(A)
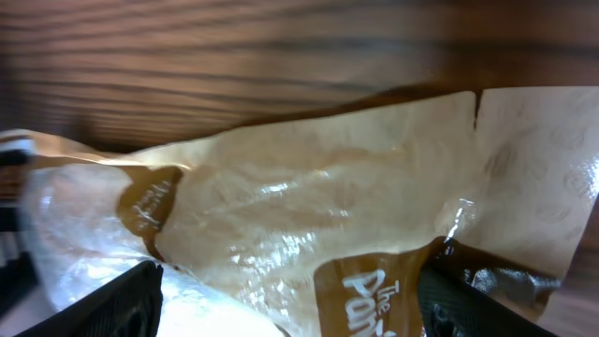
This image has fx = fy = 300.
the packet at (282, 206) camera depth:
9.1 centimetres.
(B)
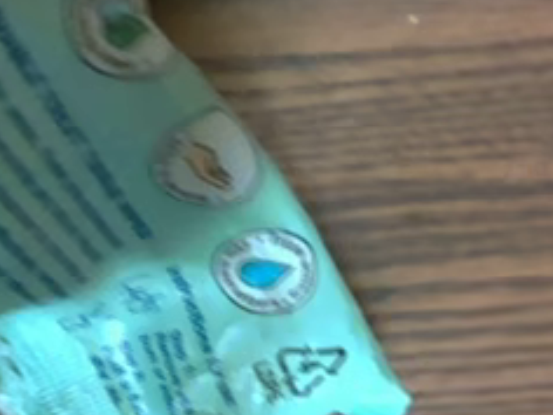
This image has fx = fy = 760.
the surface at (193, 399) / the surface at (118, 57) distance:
4.9 centimetres.
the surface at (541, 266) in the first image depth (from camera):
7.6 centimetres.
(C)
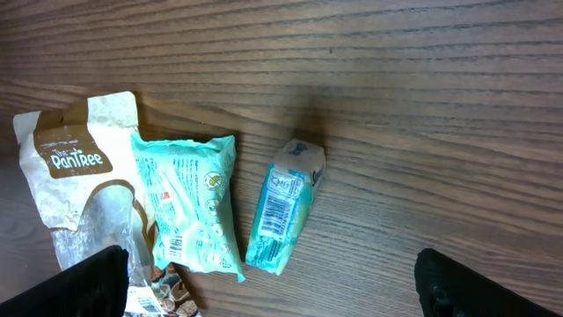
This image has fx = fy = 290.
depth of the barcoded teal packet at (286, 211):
15.9 centimetres.
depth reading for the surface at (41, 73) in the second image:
8.6 centimetres.
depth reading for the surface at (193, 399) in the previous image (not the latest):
10.7 centimetres.
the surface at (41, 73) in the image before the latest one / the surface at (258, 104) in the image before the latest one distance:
3.3 centimetres.
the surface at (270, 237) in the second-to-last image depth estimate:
10.2 centimetres.
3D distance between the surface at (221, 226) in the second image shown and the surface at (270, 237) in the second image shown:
0.7 centimetres.
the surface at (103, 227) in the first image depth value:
11.7 centimetres.
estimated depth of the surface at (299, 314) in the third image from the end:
9.8 centimetres.
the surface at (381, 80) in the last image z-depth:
17.1 centimetres.
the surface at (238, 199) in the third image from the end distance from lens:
9.5 centimetres.
